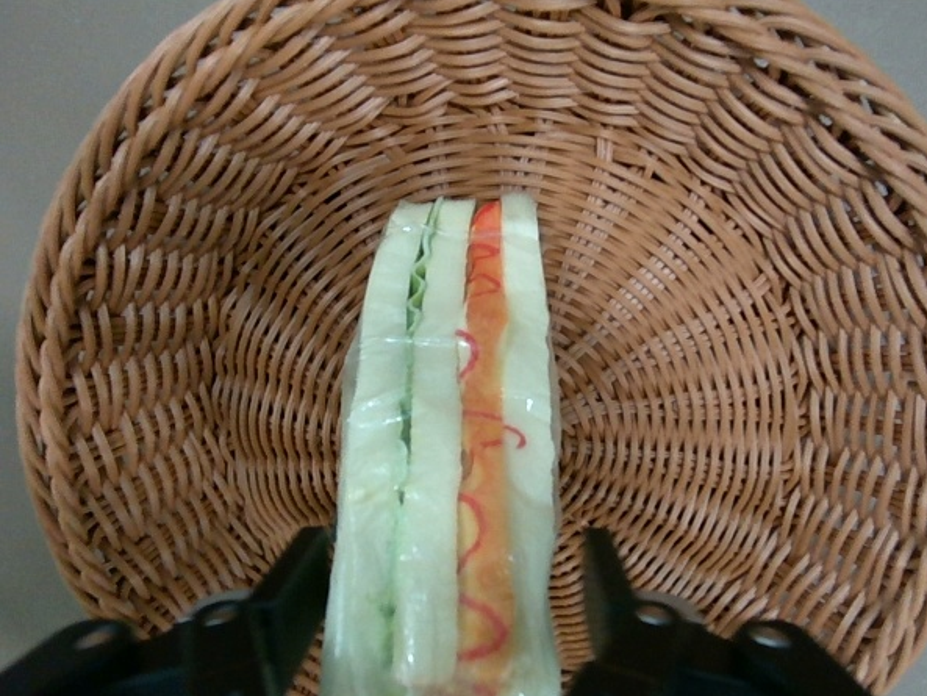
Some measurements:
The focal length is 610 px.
In order to align with the reddish-brown wicker basket seen at (749, 288), should the arm translate left or right?
A: left B: right
-> B
Give the depth of the reddish-brown wicker basket seen at (749, 288) relative to the camera.
A: 39.7 cm B: 76.9 cm C: 10.6 cm D: 20.5 cm
-> D
Tell me whether the hand should shift up or down, as the wrist camera sees it, to point at the reddish-brown wicker basket seen at (749, 288).
A: down B: up
-> B
